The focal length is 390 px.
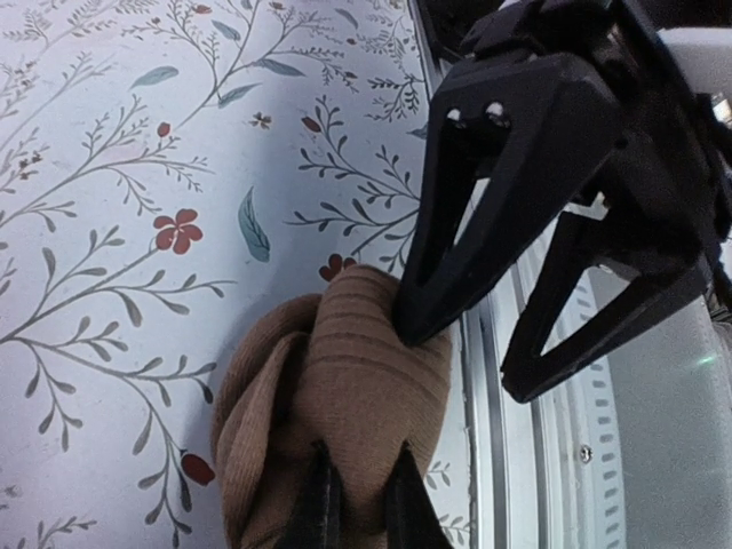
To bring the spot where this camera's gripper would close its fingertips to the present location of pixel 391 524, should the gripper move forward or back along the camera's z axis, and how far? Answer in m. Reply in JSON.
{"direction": "back", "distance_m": 0.027}

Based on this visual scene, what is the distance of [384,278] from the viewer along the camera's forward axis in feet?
0.38

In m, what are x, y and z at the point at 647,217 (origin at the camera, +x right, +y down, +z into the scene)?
(0.090, -0.016, 0.100)

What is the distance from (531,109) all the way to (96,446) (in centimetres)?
13.7

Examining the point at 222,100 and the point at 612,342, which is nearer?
the point at 612,342

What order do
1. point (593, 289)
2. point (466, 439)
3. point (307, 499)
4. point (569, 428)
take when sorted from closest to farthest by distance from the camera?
point (307, 499) < point (466, 439) < point (569, 428) < point (593, 289)

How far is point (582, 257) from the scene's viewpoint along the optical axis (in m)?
0.13

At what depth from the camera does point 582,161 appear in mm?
71

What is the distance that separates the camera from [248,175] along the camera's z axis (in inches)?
5.80

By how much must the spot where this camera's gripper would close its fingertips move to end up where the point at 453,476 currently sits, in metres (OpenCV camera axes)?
(0.034, 0.027, 0.038)

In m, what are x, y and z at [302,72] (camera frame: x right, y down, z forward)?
(-0.033, -0.107, 0.193)

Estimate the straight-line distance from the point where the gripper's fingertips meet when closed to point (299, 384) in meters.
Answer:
0.03

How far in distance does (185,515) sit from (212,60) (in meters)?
0.19

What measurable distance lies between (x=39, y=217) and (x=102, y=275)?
3.3 centimetres

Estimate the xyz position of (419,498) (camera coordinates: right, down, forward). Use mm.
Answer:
(11, 46, 69)

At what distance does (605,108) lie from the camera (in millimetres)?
65

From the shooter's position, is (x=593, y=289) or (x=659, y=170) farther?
(x=593, y=289)

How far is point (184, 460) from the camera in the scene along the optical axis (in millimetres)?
94

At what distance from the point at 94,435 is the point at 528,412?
0.574ft

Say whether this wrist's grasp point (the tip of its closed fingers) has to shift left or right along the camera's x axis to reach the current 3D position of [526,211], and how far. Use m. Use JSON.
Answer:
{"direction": "right", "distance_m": 0.035}

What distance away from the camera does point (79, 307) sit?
9.7 centimetres

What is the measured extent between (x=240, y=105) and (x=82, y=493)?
0.16 m

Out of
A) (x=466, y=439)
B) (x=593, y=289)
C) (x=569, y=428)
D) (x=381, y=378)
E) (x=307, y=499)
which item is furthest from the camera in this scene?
(x=593, y=289)

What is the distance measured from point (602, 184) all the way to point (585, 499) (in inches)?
6.20

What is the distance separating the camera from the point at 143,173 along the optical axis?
0.12 metres

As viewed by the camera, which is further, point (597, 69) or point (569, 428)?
point (569, 428)

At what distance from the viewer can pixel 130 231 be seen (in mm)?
115
